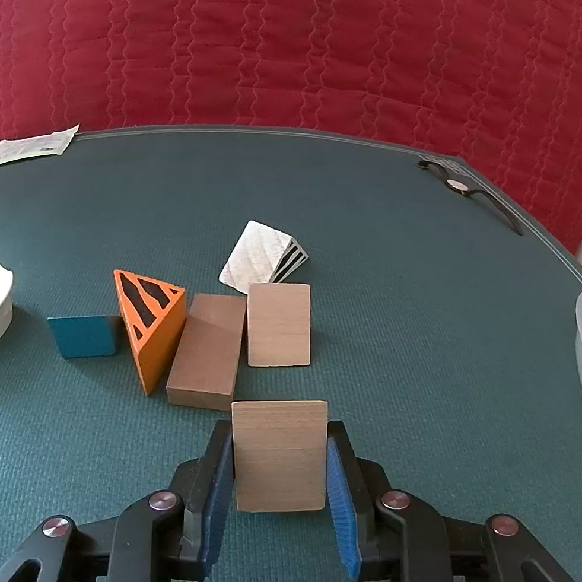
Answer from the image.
1. For a person standing opposite the camera and facing it, which side of the lighter wooden block at x=280, y=323 is the paper slip on from their point of view, left or right?
a) right
b) left
a
2. Pulled directly away from the camera, would the lighter wooden block at x=280, y=323 lead the way ahead of the paper slip?
a) yes
b) no
b
3. Which way, left or right in the image, would the lighter wooden block at x=280, y=323 be shoved if the paper slip were pushed straight into it?
a) right
b) left
a
4. If the arm must stay on the far side of the small blue block at x=85, y=335 from the wristwatch, which side of the small blue block at x=85, y=335 should it be on, left or right?
a) right
b) left
b
5. If I tell a helper to swap the wristwatch with the small blue block at x=85, y=335, in which direction would they carry the small blue block at x=85, y=335 across the image, left or right?
a) left
b) right
b
6. For an observer way out past the lighter wooden block at x=280, y=323 and the pale wooden block at x=280, y=455, facing the camera, which would be the background object, the lighter wooden block at x=280, y=323 or the pale wooden block at x=280, y=455?
a) the pale wooden block
b) the lighter wooden block
a
